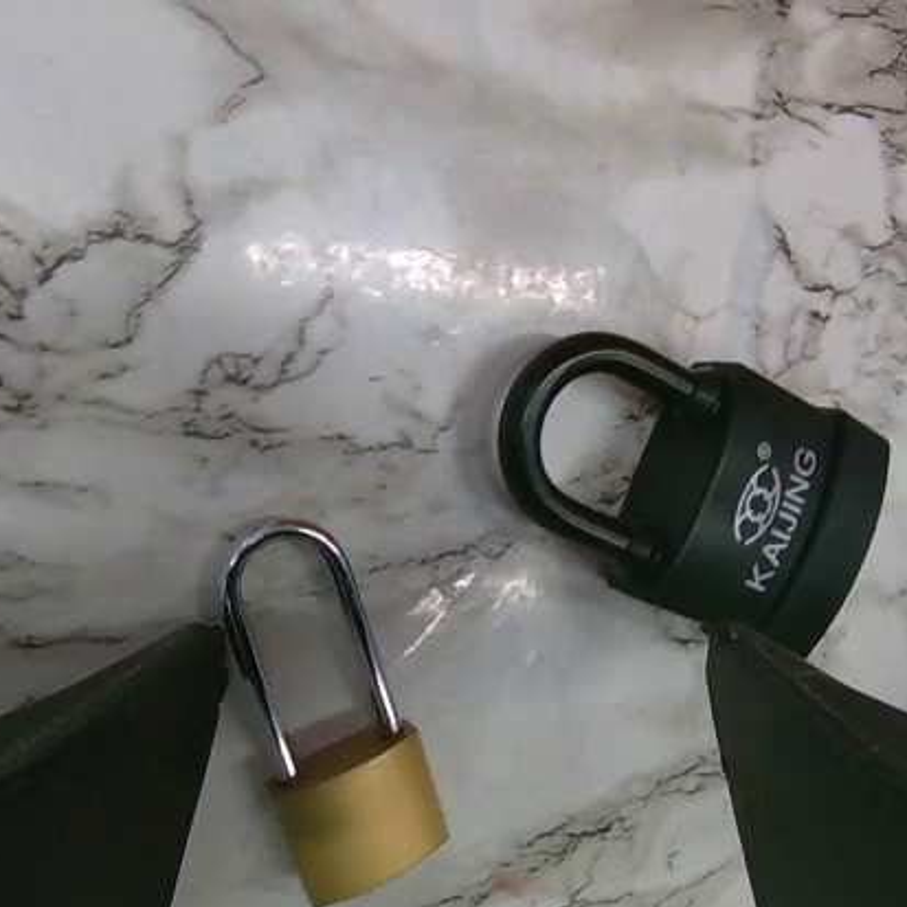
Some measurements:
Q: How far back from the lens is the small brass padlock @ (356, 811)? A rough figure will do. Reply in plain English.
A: The depth is 0.16 metres.
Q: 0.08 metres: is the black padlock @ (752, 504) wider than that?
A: No.
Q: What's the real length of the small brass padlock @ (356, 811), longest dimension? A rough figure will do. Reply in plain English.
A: close to 0.07 metres
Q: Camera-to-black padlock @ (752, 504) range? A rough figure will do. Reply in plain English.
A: Roughly 0.17 metres.
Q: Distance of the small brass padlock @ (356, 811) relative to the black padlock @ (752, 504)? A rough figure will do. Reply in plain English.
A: About 0.10 metres apart.
